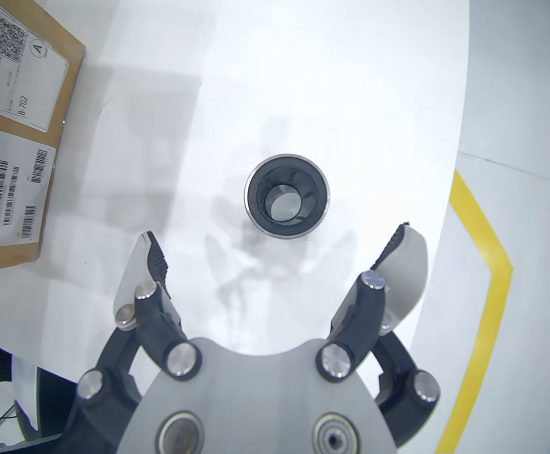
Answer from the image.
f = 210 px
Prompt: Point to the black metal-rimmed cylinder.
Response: (286, 203)

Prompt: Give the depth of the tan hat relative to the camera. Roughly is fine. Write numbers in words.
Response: can't see any tan hat

